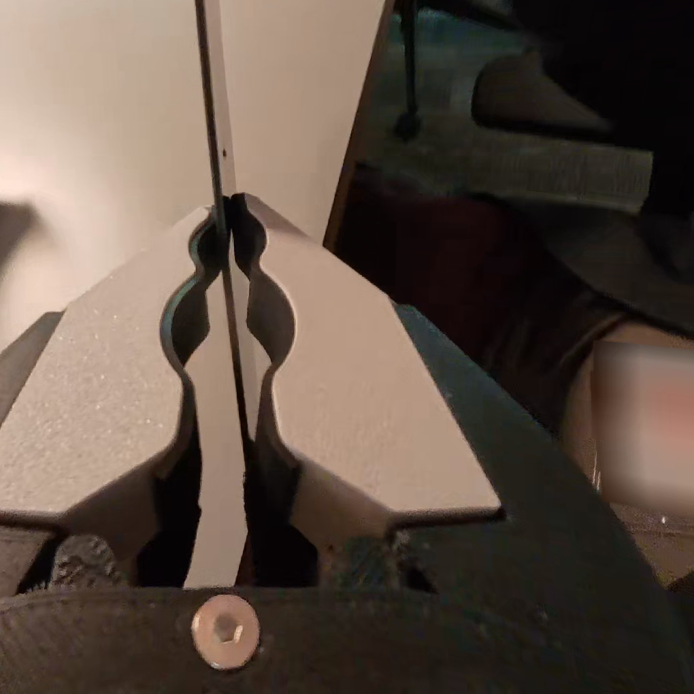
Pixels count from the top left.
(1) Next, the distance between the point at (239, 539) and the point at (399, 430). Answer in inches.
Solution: 6.0 in
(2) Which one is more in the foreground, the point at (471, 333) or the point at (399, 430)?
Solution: The point at (399, 430)
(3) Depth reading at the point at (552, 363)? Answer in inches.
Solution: 13.4 in
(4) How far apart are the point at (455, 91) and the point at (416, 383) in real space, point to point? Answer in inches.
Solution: 58.7 in
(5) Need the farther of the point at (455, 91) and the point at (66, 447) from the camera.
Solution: The point at (455, 91)
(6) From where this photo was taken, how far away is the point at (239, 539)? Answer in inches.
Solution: 8.3 in
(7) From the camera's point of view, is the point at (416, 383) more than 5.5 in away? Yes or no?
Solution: No
